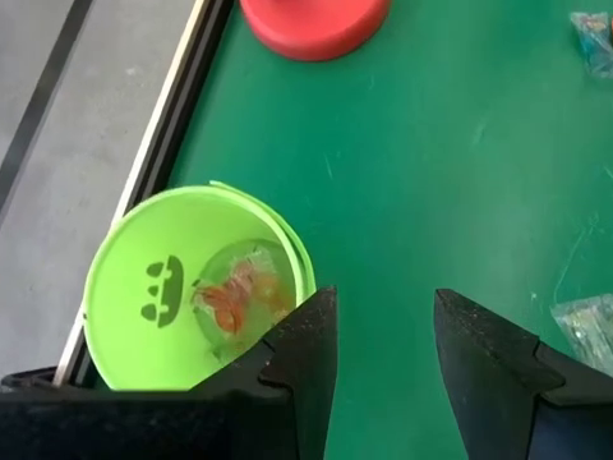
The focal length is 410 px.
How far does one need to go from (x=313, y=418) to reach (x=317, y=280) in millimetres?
297

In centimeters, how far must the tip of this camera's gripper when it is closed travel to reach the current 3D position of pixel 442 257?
25.8

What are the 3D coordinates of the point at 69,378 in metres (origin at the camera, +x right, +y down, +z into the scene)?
(-0.209, 0.133, 0.387)

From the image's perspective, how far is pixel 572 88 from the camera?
343 millimetres

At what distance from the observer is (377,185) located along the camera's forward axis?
37.0 centimetres

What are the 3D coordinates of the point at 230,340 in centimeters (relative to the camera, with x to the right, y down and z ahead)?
(-6.4, 9.4, 36.0)

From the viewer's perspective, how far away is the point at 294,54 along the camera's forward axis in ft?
1.294

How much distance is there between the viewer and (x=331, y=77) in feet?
1.297

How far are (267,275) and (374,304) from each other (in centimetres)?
9.6

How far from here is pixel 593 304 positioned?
310 millimetres

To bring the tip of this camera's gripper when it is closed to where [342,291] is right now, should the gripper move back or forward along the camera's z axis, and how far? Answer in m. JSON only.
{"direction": "forward", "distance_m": 0.254}

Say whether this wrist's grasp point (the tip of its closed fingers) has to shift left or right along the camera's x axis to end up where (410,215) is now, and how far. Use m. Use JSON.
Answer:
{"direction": "right", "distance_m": 0.071}

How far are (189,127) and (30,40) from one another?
1.538 meters

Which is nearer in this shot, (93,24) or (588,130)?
(588,130)

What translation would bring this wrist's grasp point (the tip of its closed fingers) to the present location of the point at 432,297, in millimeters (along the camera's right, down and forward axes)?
(86, 37, 237)

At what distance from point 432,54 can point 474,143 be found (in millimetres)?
96

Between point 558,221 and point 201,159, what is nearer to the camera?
point 558,221

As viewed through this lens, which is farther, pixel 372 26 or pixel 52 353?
pixel 52 353

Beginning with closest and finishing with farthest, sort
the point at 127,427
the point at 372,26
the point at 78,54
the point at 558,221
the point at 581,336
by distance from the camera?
the point at 127,427, the point at 581,336, the point at 558,221, the point at 372,26, the point at 78,54

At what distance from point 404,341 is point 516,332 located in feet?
0.930

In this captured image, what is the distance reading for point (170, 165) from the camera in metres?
0.415

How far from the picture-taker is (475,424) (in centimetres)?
7.7

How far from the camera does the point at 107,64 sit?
147.6cm

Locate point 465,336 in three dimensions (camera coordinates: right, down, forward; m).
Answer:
(0.032, 0.021, 0.079)

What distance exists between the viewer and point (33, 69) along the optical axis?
1539 mm

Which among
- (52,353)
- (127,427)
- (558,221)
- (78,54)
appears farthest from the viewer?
(78,54)
